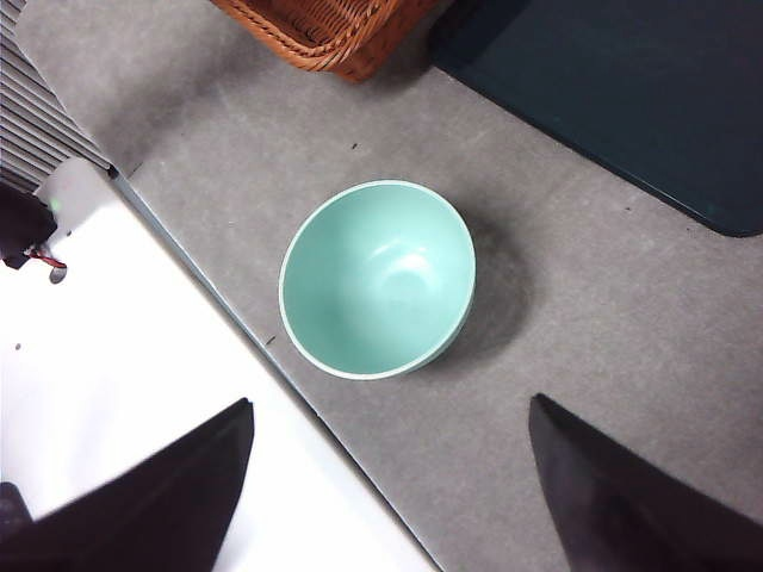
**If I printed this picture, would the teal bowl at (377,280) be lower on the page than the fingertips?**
no

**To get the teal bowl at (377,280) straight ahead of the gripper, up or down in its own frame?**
down

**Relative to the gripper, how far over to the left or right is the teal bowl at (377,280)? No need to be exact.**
left: 10 mm

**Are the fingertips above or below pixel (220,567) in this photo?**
above

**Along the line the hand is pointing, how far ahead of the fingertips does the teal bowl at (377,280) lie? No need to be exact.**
232 mm

